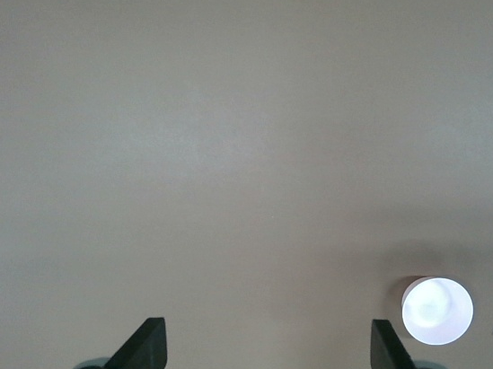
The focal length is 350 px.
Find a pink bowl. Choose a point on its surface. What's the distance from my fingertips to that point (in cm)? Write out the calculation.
Where the fingertips would meet: pixel (268, 340), depth: about 16.4 cm
Pink bowl: pixel (436, 310), depth: about 60.9 cm
Ahead = object depth - fingertip depth = 60.9 - 16.4 = 44.5 cm
Right of the fingertips: about 26.8 cm
Down from the fingertips: about 11.7 cm
Straight-line distance = sqrt(ahead^2 + right^2 + down^2) = sqrt(44.5^2 + 26.8^2 + 11.7^2) = 53.2 cm
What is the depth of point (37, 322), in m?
0.65
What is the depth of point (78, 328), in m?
0.65
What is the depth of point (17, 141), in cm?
61.6
